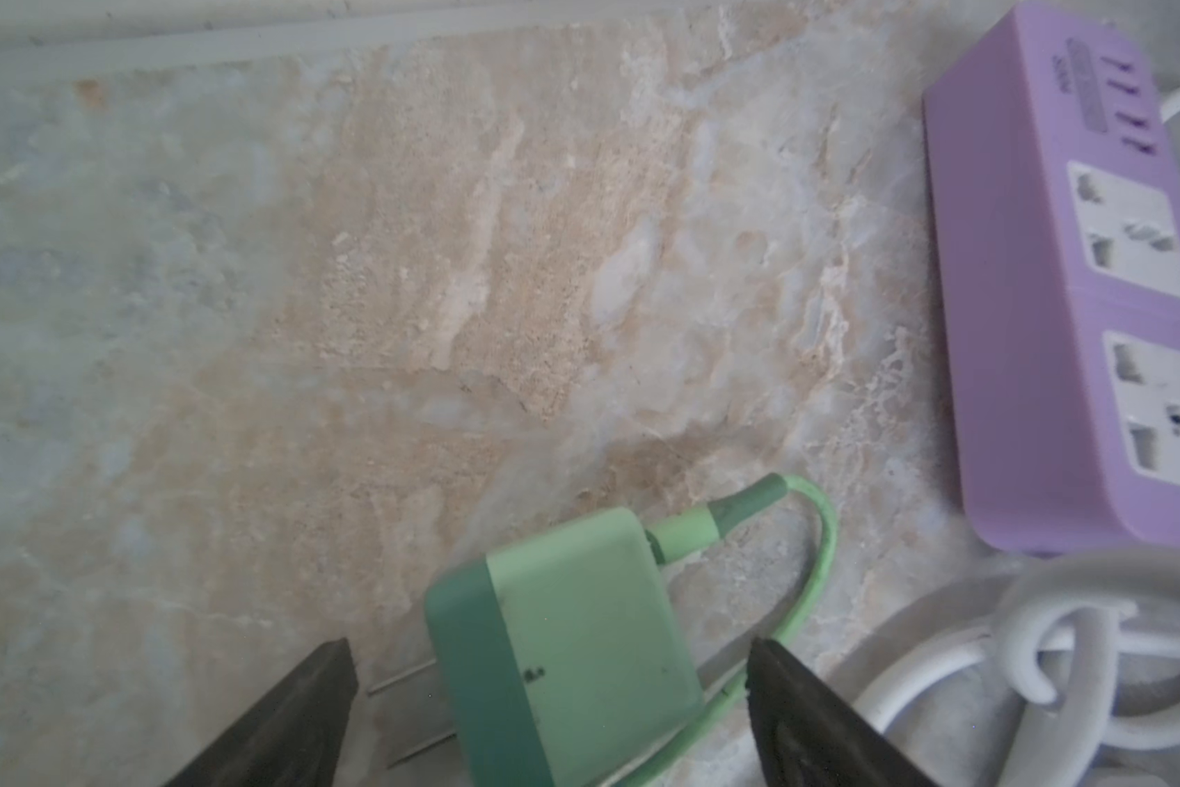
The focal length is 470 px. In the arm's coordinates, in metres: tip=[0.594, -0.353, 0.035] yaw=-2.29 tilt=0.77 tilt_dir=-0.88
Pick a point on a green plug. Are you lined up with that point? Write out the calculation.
Green plug: pixel (570, 646)
Spot straight below the gripper: (546, 667)
Gap right in the image ≈ 0.003 m
Gap up in the image ≈ 0.005 m
Image right, in the arm's axes = (cos(yaw), sin(yaw)) = (cos(-2.29), sin(-2.29)) = (-0.659, -0.752)
Image up, in the arm's axes = (-sin(yaw), cos(yaw)) = (0.752, -0.659)
Move = gap right × image right + gap up × image up = 0.003 × (-0.659, -0.752) + 0.005 × (0.752, -0.659) = (0.002, -0.006) m
New position = tip + move = (0.594, -0.353) + (0.002, -0.006) = (0.596, -0.359) m
Length of the move = √(0.002² + (-0.006)²) = 0.006 m
Lined up (within 0.02 m)? 0.006 < 0.02, so yes
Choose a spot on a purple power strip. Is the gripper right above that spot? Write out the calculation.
Purple power strip: pixel (1089, 277)
Spot straight below the gripper: (546, 667)
Gap right in the image ≈ 0.143 m
Gap up in the image ≈ 0.085 m
Image right, in the arm's axes = (cos(yaw), sin(yaw)) = (cos(-2.29), sin(-2.29)) = (-0.659, -0.752)
Image up, in the arm's axes = (-sin(yaw), cos(yaw)) = (0.752, -0.659)
Move = gap right × image right + gap up × image up = 0.143 × (-0.659, -0.752) + 0.085 × (0.752, -0.659) = (-0.030, -0.164) m
New position = tip + move = (0.594, -0.353) + (-0.030, -0.164) = (0.564, -0.517) m
Length of the move = √((-0.030)² + (-0.164)²) = 0.167 m
Lined up (within 0.02 m)? 0.167 ≥ 0.02, so no
